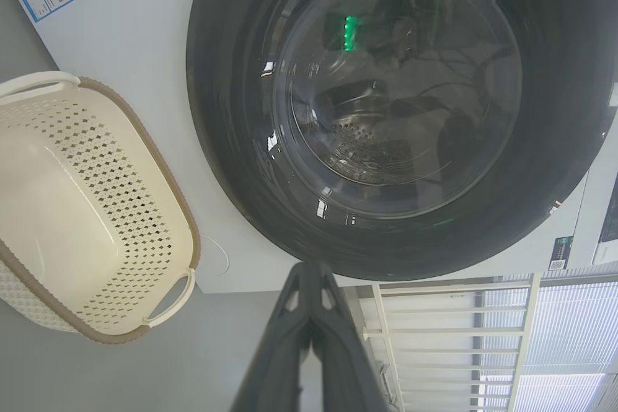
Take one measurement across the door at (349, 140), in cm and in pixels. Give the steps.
Physical size ≈ 44.9 cm
Endpoints: (199, 140), (602, 140)
Size in pixels = 602 − 199 = 403 px
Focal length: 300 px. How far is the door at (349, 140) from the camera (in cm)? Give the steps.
Depth = focal length × physical size / size in pixels = 300 × 44.9 / 403 = 33.4 cm
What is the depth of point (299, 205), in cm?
41.6
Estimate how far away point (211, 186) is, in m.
0.460
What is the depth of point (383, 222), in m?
0.427
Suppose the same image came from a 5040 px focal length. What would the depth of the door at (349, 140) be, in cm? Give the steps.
Depth = focal length × physical size / size in pixels = 5040 × 44.9 / 403 = 561.5 cm
